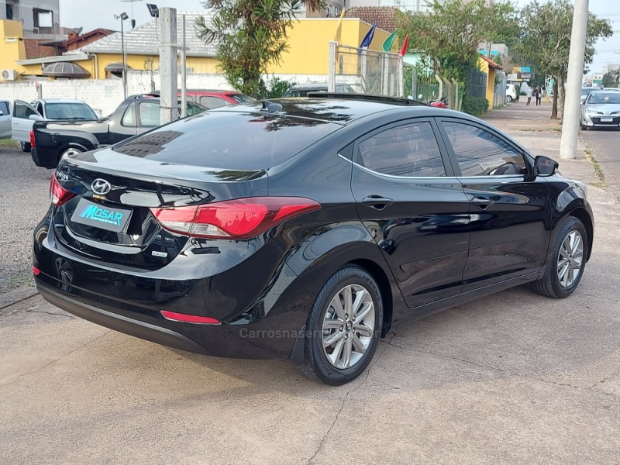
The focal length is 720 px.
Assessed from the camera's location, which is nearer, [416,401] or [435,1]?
[416,401]

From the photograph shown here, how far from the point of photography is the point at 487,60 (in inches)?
1849

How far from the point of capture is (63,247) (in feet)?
13.3

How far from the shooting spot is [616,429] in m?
3.73

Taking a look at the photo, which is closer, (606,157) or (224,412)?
(224,412)

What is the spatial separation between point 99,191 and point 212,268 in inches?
32.0

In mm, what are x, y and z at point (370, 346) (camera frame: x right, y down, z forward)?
(359, 679, 4297)

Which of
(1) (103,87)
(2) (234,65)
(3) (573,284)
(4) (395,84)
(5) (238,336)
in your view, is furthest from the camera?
(1) (103,87)

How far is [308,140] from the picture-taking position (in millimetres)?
4164

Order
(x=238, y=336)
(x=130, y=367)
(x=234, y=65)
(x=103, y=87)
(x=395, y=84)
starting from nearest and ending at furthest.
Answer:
(x=238, y=336)
(x=130, y=367)
(x=234, y=65)
(x=395, y=84)
(x=103, y=87)

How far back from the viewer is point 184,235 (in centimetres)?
356

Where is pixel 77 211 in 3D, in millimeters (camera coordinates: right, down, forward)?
(-1292, -114, 3998)

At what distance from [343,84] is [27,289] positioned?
12.9m

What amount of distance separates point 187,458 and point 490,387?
1864 mm

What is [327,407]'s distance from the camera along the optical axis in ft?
12.8

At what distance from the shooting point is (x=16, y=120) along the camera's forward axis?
18703 millimetres

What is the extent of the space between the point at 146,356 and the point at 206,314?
1120mm

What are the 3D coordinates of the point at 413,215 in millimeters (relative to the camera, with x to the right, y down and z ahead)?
(636, -107, 4418)

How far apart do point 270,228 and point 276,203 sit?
0.44 feet

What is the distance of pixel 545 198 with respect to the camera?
5652mm

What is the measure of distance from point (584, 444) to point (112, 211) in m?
2.68

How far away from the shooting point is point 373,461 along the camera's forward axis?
3334mm

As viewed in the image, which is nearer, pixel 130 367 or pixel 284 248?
pixel 284 248
